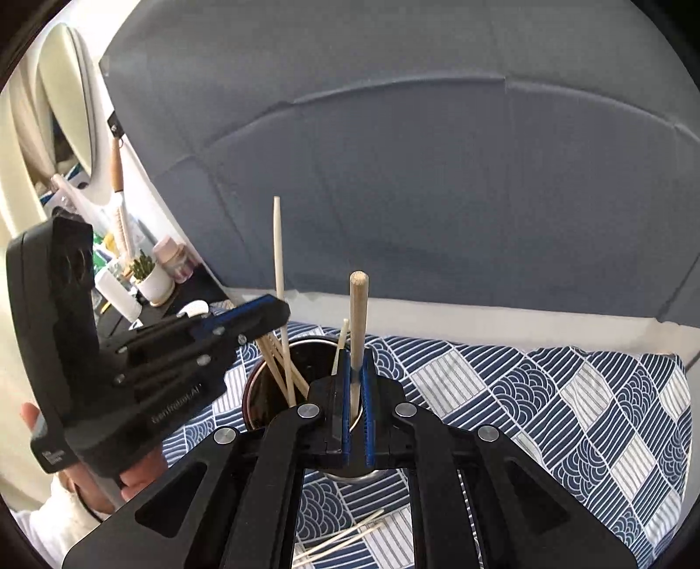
The small potted plant at x=151, y=276 lies at roughly 46.5cm from the camera.
The 3D distance between the small potted plant at x=151, y=276 and pixel x=212, y=105 comes to 39.1cm.
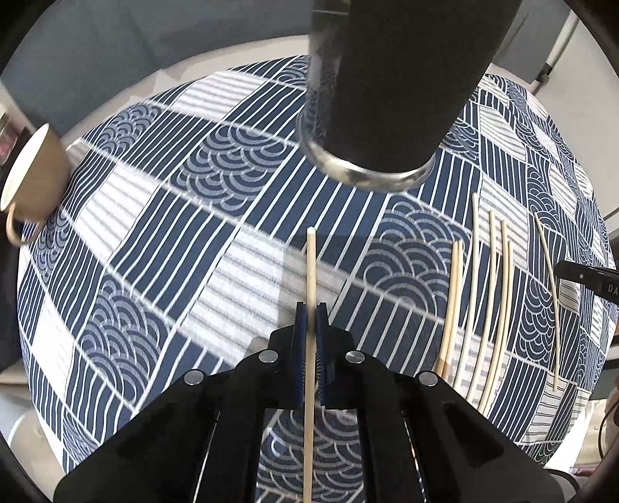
The blue-and-white patterned cloth at x=162, y=248 lies at roughly 13.5cm from the camera.
The 3D distance between the blue-and-white patterned cloth at x=162, y=248 and the single black tumbler at x=386, y=96 comes to 15.8cm.
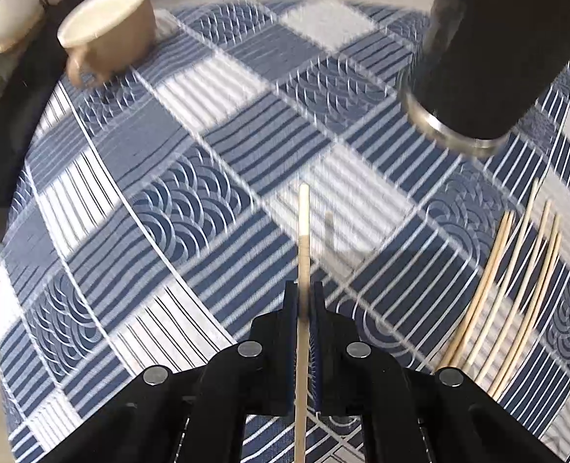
The black cylindrical holder at x=500, y=45 lies at roughly 11.4cm from the camera.
The 3D distance between the tan mug at x=108, y=30 and the pale wooden chopstick at x=303, y=231 comes to 24.0cm.
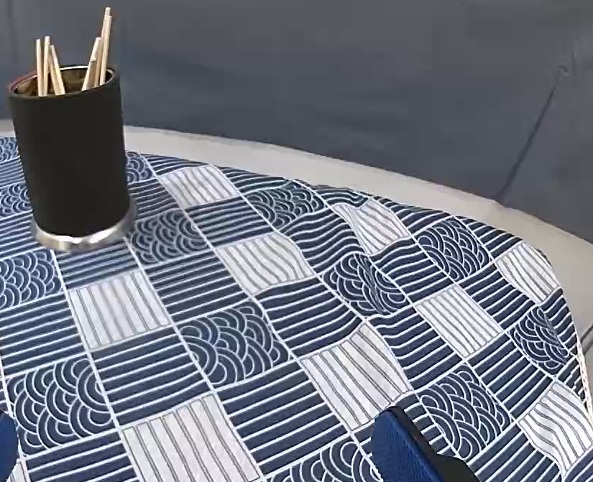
The black cylindrical holder at x=75, y=156 lies at roughly 35.1cm from the camera.
The 3D distance between pixel x=264, y=241 and the black cylindrical holder at x=75, y=156 comes to 20.5cm.
